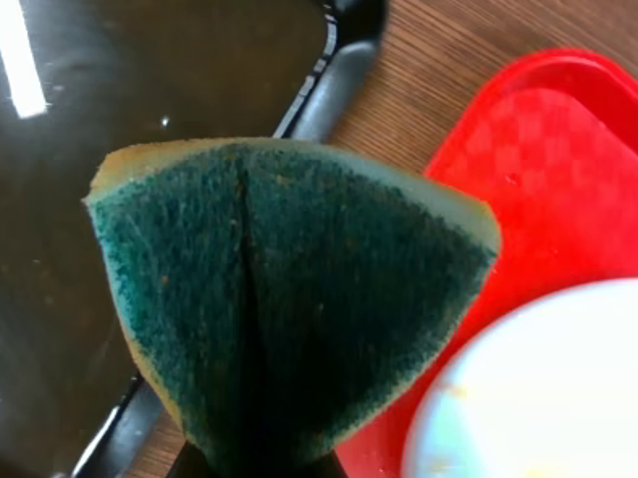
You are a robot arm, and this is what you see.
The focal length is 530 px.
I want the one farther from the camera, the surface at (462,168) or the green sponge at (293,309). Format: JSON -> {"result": "surface at (462,168)"}
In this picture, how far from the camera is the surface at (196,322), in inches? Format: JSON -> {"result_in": 2.7}
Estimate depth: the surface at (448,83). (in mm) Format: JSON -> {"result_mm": 234}
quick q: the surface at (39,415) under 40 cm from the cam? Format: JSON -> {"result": true}
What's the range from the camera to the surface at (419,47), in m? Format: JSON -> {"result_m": 0.228}
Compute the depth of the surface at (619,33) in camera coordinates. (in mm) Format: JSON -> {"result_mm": 250}
